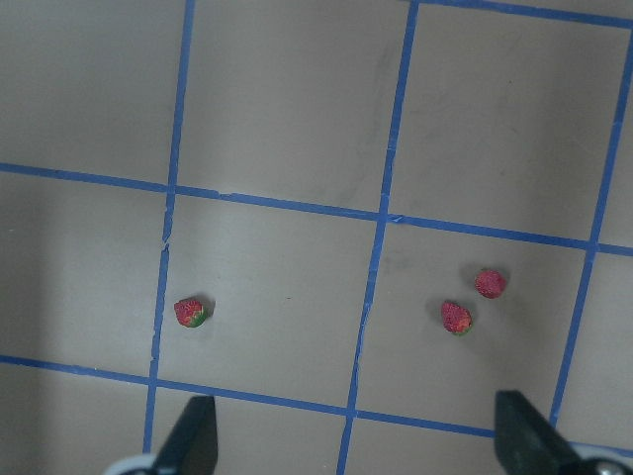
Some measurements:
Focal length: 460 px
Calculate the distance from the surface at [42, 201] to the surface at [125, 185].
My estimate is 10.3 centimetres.
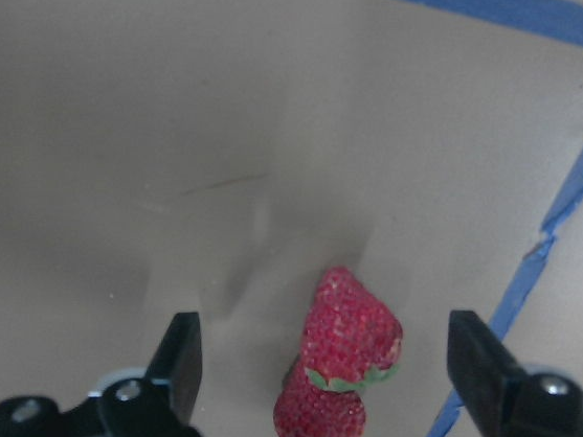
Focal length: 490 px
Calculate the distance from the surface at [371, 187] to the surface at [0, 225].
My estimate is 10.7 centimetres.
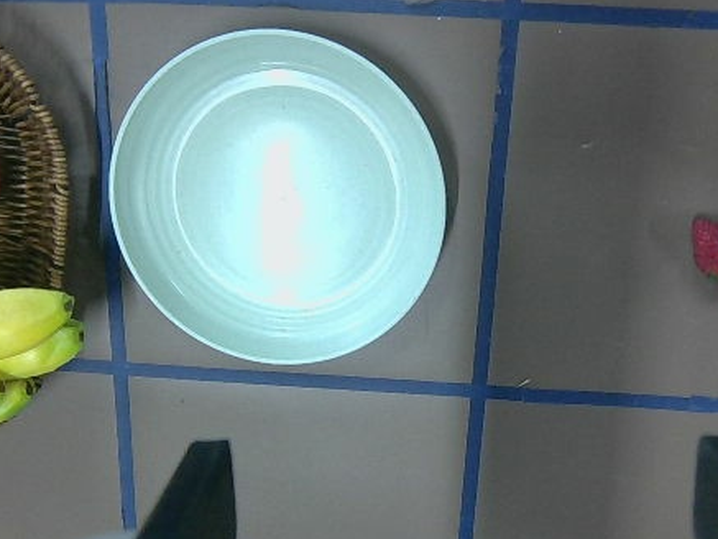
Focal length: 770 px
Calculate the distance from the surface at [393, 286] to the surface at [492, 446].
My estimate is 13.6 centimetres.
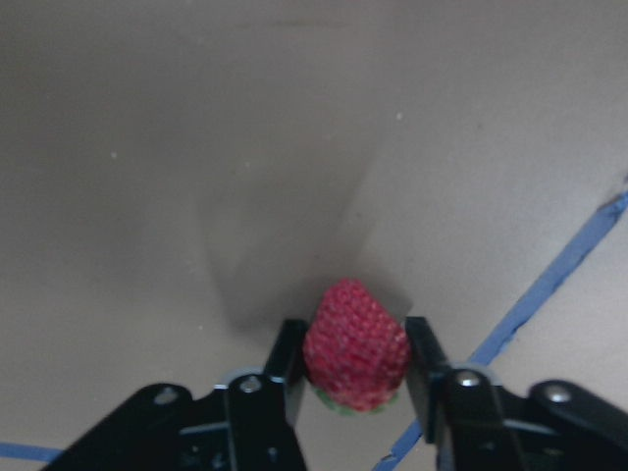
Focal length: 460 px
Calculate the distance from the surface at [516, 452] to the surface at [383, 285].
My estimate is 7.2 centimetres.
